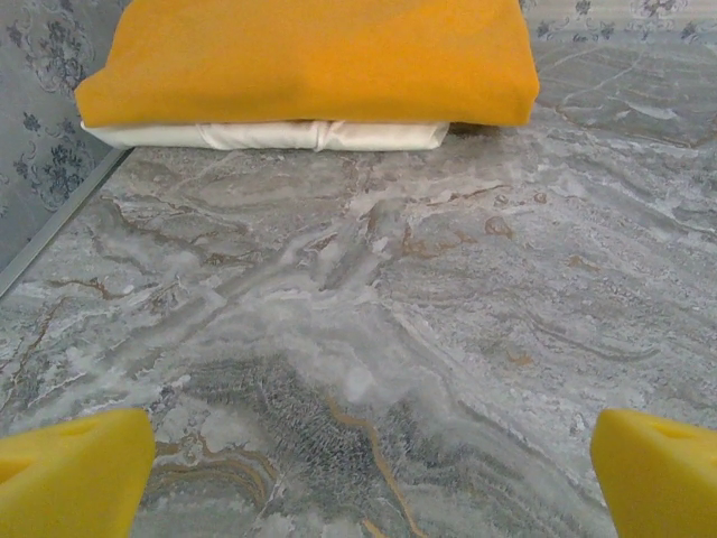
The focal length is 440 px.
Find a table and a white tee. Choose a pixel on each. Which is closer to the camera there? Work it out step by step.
Table: pixel (471, 336), depth ~ 18.4 cm
White tee: pixel (269, 136), depth ~ 26.9 cm
Comparison: 18.4 < 26.9
Closer: table
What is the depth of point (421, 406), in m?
0.166
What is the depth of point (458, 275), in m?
0.206
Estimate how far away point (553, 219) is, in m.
0.225
